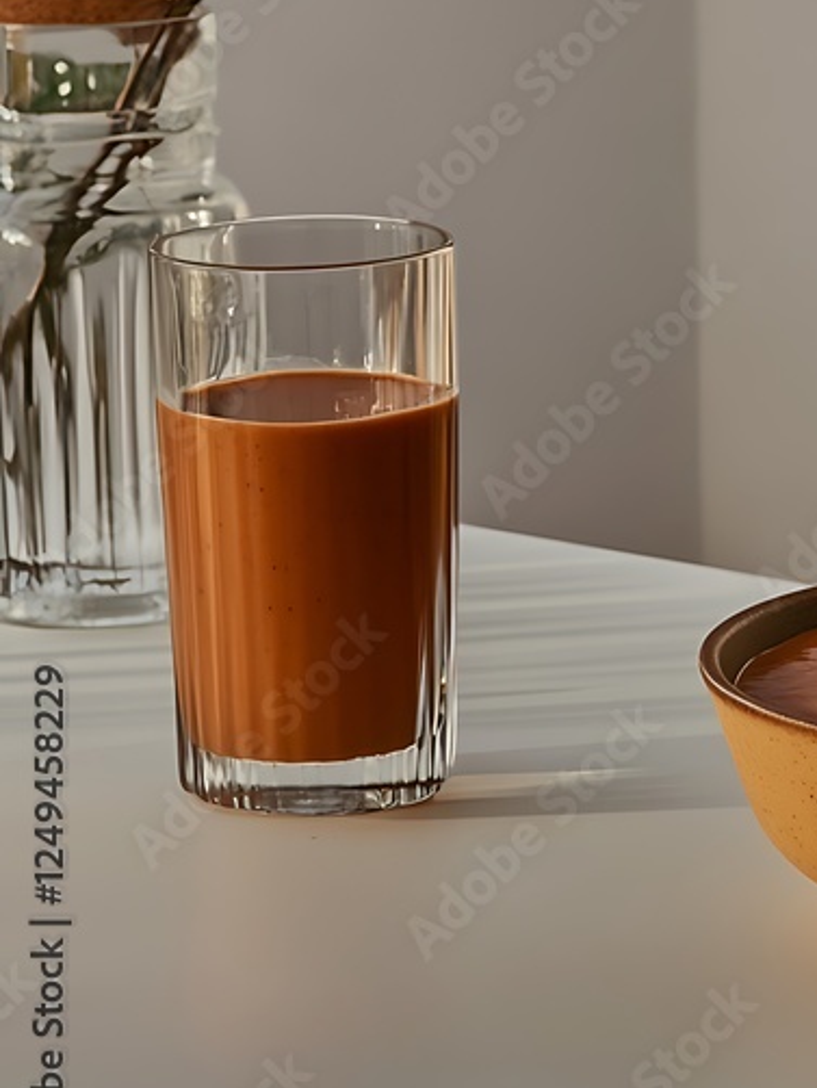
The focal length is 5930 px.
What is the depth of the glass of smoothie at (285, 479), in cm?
135.5
